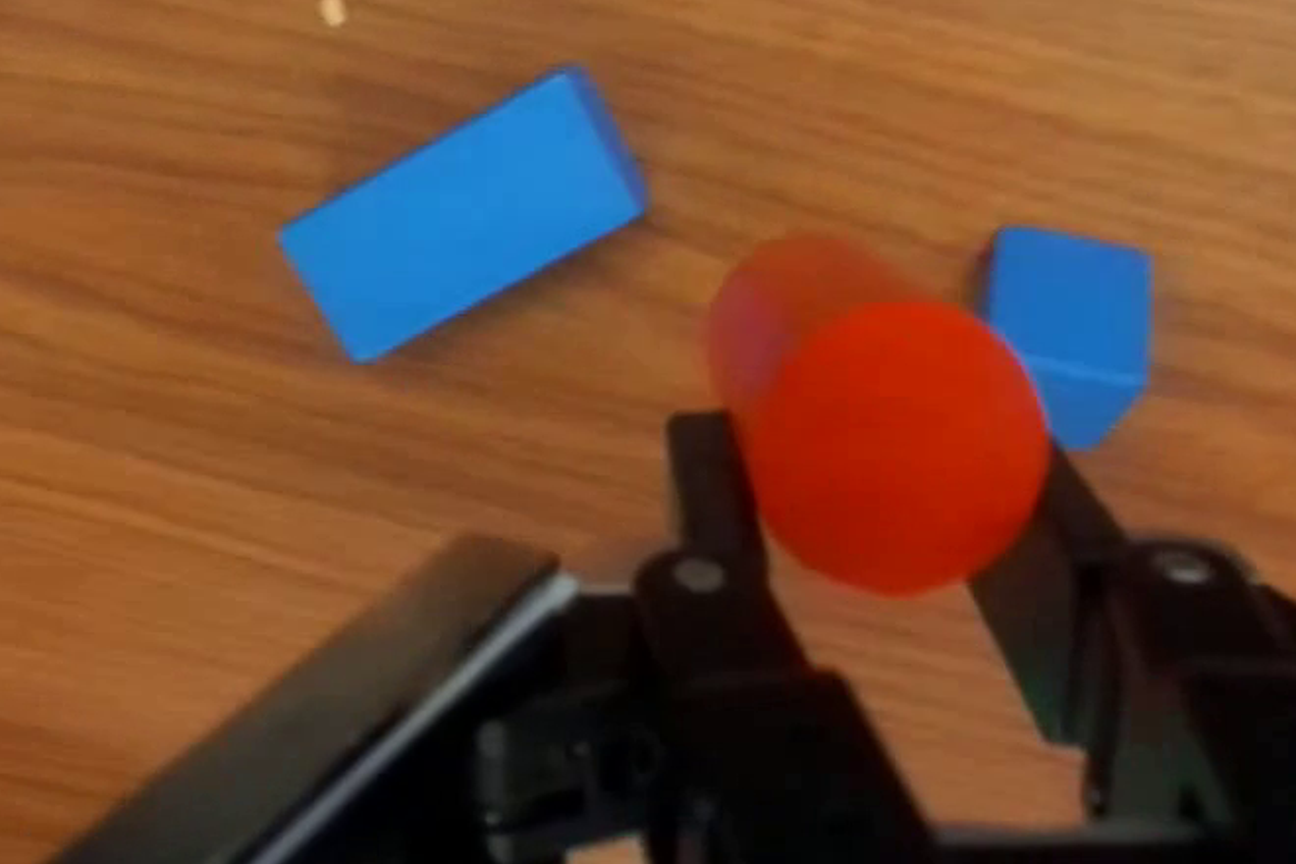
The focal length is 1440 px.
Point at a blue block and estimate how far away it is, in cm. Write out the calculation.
Pixel: (511, 195)
Endpoints: (315, 299), (617, 131)
Apparent size = √((617 - 315)² + (299 - 131)²) = 346 px
True size ≈ 6.4 cm
Distance = focal length × true size / apparent size = 1440 × 6.4 / 346 = 26.6 cm
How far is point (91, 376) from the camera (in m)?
0.296
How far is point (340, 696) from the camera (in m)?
0.111
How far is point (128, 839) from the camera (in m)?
0.094
